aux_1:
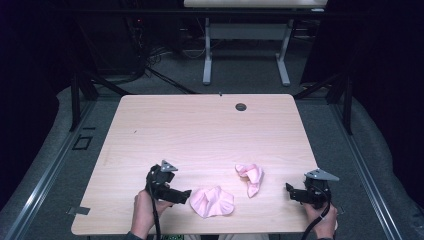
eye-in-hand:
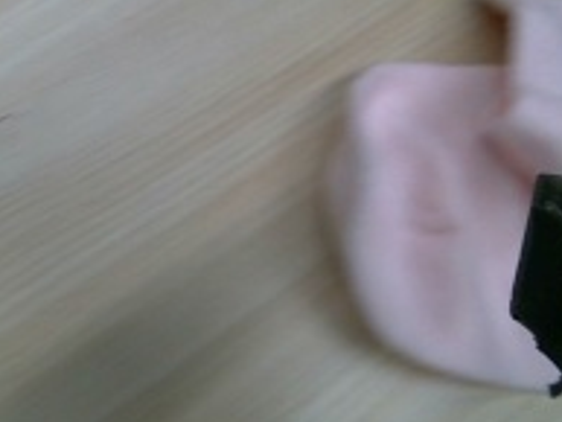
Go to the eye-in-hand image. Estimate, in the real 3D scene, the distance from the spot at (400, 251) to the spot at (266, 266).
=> 1.2 inches
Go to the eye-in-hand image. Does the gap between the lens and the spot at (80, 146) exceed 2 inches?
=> yes
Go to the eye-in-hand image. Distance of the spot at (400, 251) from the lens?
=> 6.2 inches
